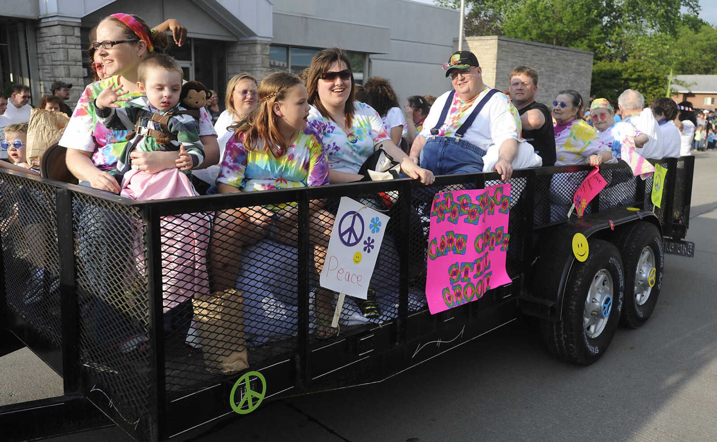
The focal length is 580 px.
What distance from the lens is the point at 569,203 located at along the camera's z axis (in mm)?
4102

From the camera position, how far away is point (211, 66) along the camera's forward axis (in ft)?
48.2

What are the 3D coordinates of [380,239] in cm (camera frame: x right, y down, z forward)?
(10, 9, 273)

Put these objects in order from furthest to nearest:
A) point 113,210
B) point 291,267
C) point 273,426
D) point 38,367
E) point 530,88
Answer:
point 530,88
point 38,367
point 273,426
point 291,267
point 113,210

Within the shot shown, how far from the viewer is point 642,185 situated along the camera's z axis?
4.97 metres

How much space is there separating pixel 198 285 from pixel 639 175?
405 cm

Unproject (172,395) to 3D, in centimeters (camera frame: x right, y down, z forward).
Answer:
(-67, 63, 210)

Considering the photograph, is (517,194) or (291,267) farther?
(517,194)

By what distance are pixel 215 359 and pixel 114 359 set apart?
1.22 feet

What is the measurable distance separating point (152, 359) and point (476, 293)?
1.88 metres

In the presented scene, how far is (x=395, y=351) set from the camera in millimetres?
2906

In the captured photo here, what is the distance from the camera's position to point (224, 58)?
1466 cm

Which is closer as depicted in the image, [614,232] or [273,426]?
[273,426]

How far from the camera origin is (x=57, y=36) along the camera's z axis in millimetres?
10555

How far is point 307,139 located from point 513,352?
7.96 feet

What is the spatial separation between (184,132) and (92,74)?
10.3 meters

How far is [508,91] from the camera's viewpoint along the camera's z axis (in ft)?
19.9

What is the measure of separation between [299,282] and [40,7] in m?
10.9

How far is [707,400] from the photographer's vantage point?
142 inches

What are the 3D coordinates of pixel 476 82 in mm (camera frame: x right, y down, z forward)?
(832, -978, 4094)

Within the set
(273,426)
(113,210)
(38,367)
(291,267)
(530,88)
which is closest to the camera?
(113,210)

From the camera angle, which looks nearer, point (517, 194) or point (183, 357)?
point (183, 357)

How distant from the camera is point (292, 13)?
17.3m
